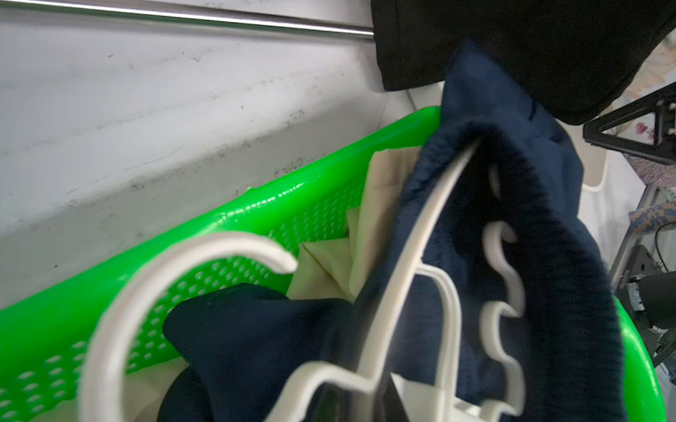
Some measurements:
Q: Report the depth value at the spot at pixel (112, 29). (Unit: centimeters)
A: 24.9 centimeters.
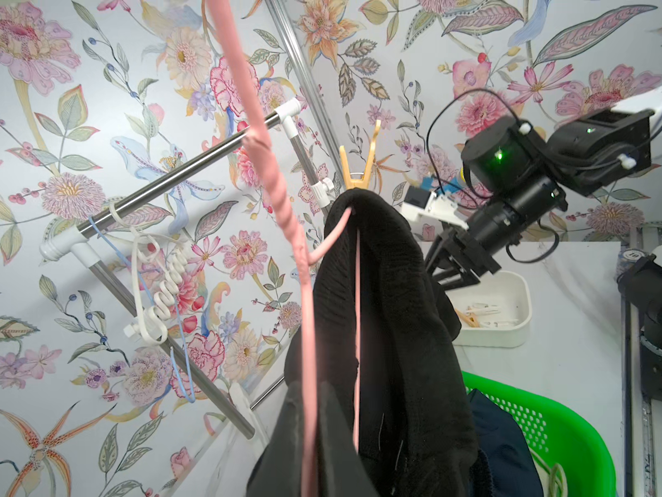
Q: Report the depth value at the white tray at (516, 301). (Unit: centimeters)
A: 65.4 centimeters.
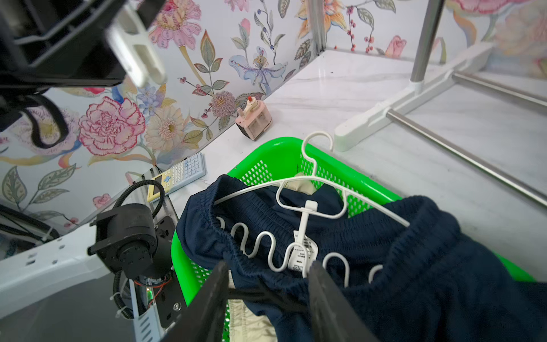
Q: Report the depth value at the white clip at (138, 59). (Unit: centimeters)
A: 11.9 centimeters.
